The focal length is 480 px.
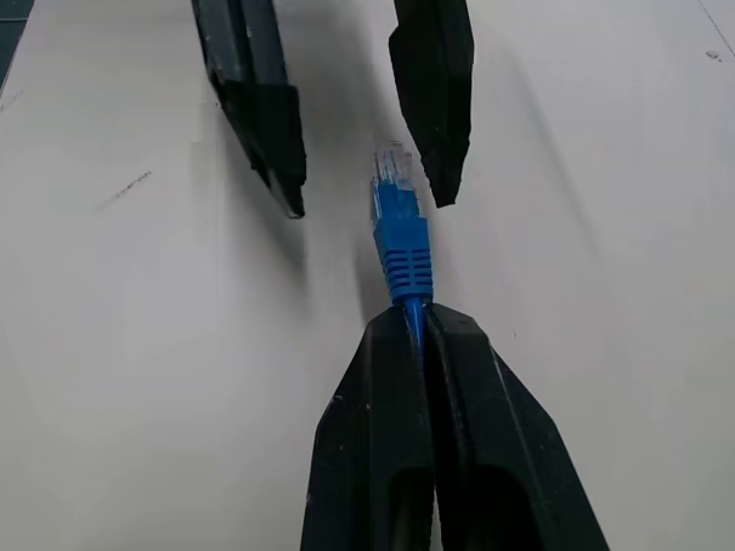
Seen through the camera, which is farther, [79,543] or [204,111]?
[204,111]

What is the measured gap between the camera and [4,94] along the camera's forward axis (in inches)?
6.43

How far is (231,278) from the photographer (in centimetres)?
14.9

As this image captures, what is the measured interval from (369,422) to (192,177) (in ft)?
0.424

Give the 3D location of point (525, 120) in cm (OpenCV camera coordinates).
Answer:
(7.1, -7.0, 21.6)

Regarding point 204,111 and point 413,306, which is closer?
point 413,306

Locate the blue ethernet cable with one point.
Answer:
[403, 249]

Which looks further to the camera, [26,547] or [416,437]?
[26,547]

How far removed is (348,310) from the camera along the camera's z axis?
15.2 centimetres

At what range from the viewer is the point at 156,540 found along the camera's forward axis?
0.364ft

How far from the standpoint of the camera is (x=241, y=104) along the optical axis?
0.350 ft

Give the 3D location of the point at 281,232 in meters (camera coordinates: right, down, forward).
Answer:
(-0.029, -0.014, 0.161)

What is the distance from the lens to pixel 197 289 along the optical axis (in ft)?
0.474

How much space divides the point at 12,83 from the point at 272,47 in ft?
0.394

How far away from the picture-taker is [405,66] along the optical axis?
5.60 inches

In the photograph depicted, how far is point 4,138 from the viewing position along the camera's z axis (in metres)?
0.155

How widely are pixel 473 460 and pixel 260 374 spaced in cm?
8.7

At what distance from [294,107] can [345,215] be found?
62mm
